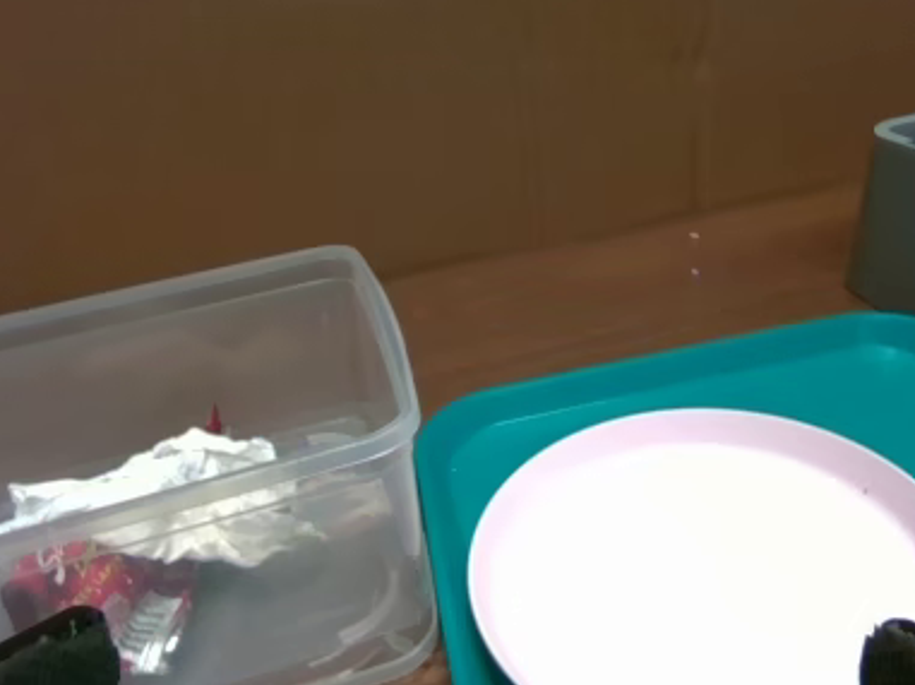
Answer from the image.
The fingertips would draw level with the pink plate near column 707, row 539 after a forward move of 18.5 centimeters.
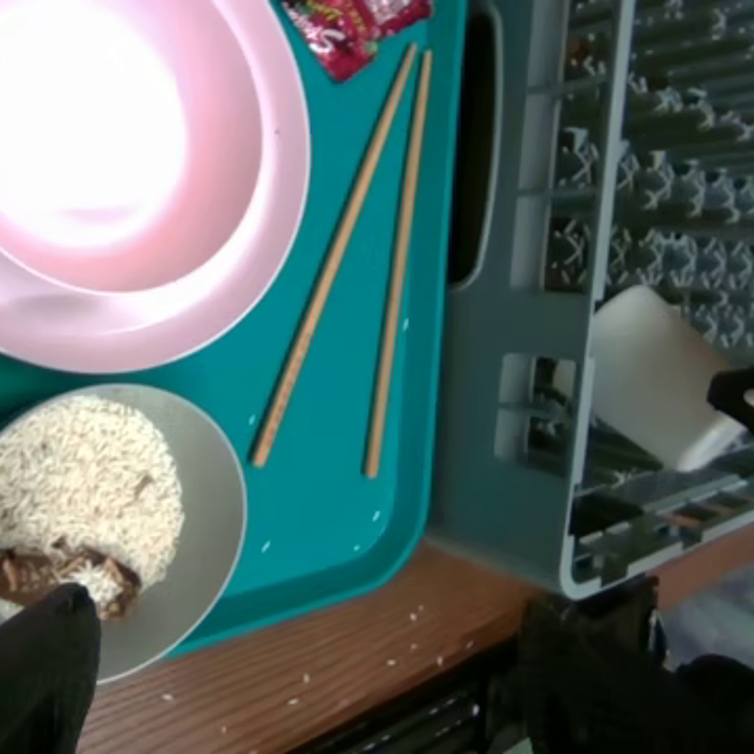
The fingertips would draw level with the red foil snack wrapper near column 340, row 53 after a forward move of 29.3 centimeters.
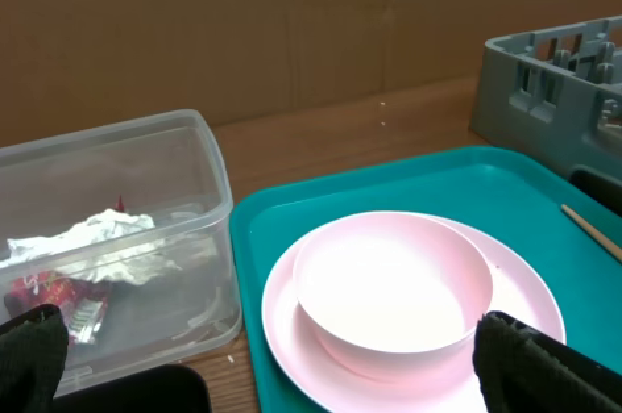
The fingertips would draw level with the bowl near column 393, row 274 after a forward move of 18.0 centimeters.
